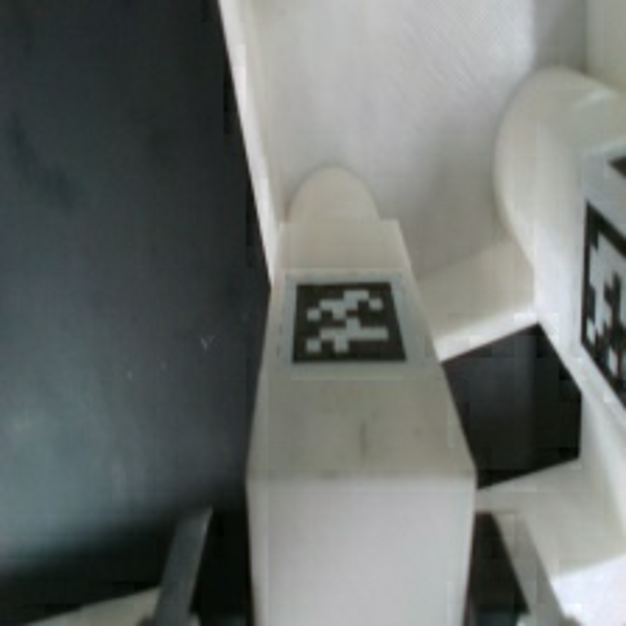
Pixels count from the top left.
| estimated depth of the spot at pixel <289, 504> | 0.06 m |
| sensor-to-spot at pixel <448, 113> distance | 0.14 m |
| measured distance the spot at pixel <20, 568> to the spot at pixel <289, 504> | 0.16 m |
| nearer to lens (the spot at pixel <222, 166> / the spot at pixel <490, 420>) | The spot at pixel <222, 166> |
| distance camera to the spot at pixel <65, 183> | 0.14 m |
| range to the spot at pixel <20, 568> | 0.18 m |
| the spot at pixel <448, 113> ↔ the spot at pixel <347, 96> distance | 0.03 m |
